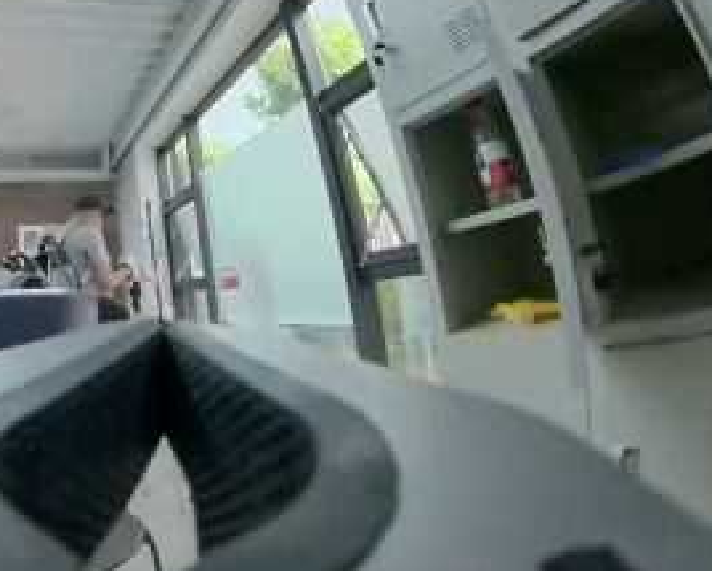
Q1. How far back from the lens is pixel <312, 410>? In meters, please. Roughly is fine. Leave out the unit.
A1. 0.08

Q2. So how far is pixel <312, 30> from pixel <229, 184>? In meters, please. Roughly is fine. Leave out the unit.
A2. 1.48

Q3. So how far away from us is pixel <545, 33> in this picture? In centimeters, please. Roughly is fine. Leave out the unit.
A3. 59

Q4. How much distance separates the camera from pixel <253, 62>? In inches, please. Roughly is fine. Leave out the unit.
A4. 97

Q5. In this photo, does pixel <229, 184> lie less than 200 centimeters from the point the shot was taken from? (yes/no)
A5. No.

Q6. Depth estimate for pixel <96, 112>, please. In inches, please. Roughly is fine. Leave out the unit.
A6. 124

